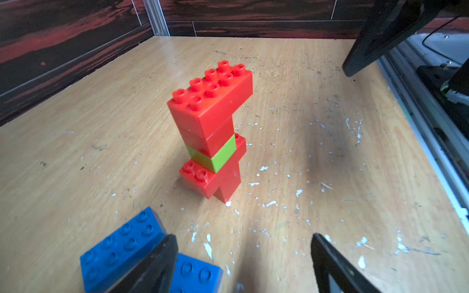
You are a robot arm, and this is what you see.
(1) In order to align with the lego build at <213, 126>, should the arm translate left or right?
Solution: Left.
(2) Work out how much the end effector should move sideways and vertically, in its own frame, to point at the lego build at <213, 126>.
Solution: 1.8 cm left, then 4.9 cm up.
